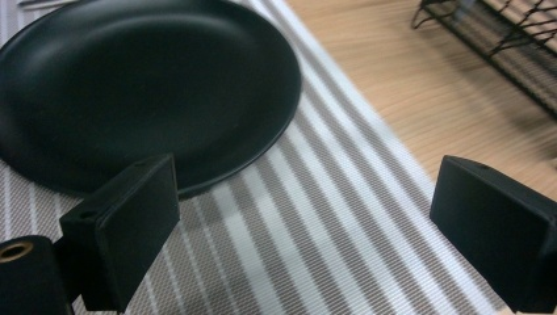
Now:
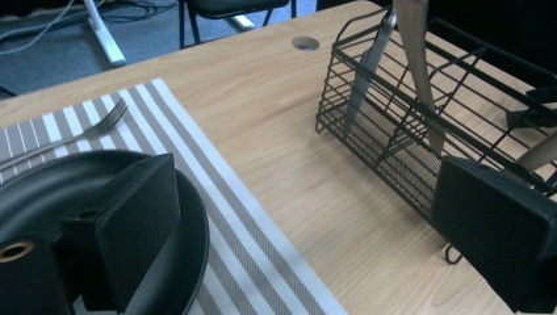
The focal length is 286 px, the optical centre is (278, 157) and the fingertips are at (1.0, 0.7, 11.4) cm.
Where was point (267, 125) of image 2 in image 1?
[357, 12]
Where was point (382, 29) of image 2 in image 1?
out of view
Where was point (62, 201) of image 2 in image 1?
[141, 29]
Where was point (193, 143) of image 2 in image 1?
[279, 14]
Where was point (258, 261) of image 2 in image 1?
[345, 126]
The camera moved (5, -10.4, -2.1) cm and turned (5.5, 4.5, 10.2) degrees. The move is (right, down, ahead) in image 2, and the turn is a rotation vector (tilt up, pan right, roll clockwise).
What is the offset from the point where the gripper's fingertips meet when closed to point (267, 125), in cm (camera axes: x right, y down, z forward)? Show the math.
Match in image 1: (357, 12)
Lens distortion: small
Corrected for the turn = (357, 12) rotated by (-5.5, -4.5, -10.2) degrees = (308, 38)
Disparity in y = 38 - 125 = -87 px
Pixels from centre = 38 - 157 = -119 px
Depth = (focal length * move down - pixels from centre * move ahead) / disparity = (286 * (-10.4) - (-119) * (-2.1)) / (-87) = (-2974.4 - 249.9) / (-87) = -3224.3 / (-87) = 37.1 cm
Right of the camera = (x - centre x) * depth / focal length = (267 - 278) * 37.1 / 286 = -1.4 cm
Down from the camera = (y - centre y) * depth / focal length = (125 - 157) * 37.1 / 286 = -4.2 cm
From the fingertips = (right, down, depth) - fingertips = (-1.4, -4.2, 37.1) - (1.0, 0.7, 11.4) = (-2.4, -4.9, 25.7) cm
Would closing now pinch that exact spot? no
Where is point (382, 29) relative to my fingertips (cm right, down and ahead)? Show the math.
Match in image 1: out of view, so can't triangulate
Depth ~ 28.8 cm
Right of the camera ~ 10.6 cm
Down from the camera ~ -13.0 cm
From the fingertips = (right, down, depth) - fingertips = (10.6, -13.0, 28.8) - (1.0, 0.7, 11.4) = (9.6, -13.7, 17.4) cm
Would closing now pinch that exact spot? no
